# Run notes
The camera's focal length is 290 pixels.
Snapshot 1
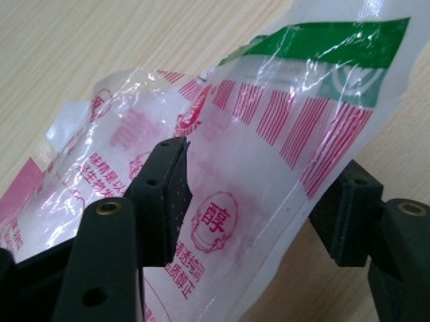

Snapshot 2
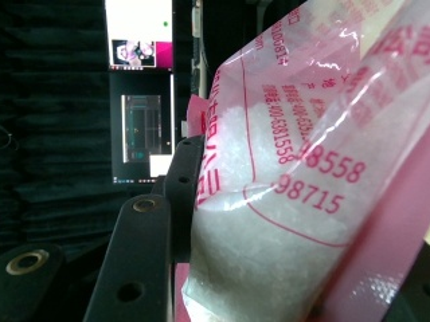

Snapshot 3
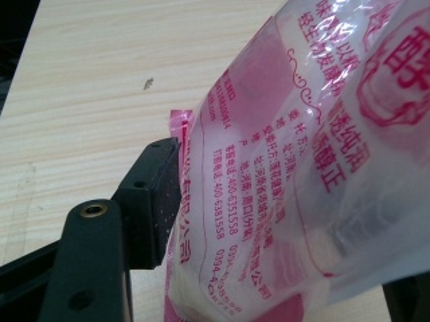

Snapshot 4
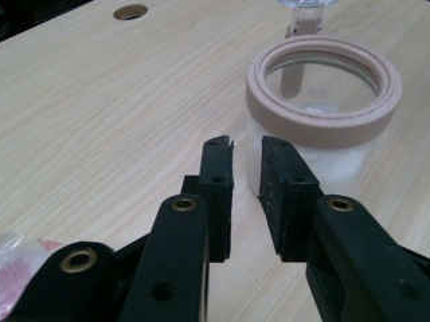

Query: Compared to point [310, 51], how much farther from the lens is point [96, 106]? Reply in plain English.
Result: Close to 12.0 cm.
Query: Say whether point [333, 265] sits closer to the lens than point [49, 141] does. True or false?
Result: True
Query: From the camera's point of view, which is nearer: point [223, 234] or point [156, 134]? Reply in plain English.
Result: Point [223, 234] sits closer.
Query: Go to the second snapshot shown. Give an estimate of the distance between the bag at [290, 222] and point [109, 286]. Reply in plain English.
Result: Around 3.9 cm.
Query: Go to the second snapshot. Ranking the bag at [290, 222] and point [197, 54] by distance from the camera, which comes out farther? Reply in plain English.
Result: Point [197, 54] is farther.
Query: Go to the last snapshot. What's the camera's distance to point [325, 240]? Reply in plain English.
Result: The depth is 6.8 cm.
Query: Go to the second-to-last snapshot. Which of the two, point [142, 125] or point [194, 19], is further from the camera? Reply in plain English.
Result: point [194, 19]
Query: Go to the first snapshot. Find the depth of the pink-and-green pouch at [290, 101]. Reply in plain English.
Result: Looks like 7.9 cm.
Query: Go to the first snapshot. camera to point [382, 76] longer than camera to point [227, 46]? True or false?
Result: False
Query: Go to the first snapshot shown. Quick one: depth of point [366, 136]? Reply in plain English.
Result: I'd say 6.5 cm.
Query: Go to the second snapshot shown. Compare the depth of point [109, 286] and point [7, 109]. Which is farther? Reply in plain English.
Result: Point [7, 109], it's more distant.
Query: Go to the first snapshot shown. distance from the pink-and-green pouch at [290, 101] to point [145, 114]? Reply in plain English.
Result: Close to 7.2 cm.
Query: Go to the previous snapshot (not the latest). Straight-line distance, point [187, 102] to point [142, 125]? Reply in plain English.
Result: They're about 3.8 cm apart.
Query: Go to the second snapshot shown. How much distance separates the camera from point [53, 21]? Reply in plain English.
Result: Looks like 219.4 cm.
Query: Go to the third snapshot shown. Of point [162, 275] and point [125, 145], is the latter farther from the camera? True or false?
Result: True
